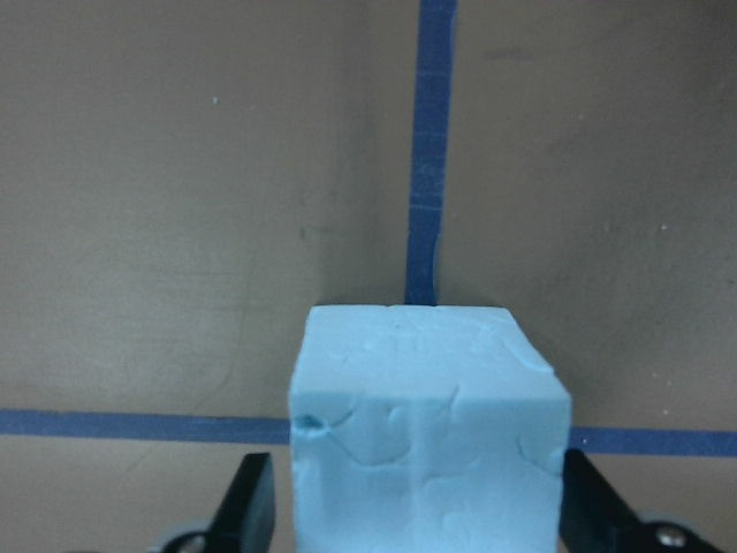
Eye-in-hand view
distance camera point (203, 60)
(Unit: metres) 0.148 m
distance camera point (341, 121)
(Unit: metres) 0.152 m
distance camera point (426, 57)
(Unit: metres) 0.148 m
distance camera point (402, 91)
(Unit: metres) 0.150 m
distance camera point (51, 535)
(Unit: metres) 0.189 m
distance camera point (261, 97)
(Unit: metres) 0.151 m
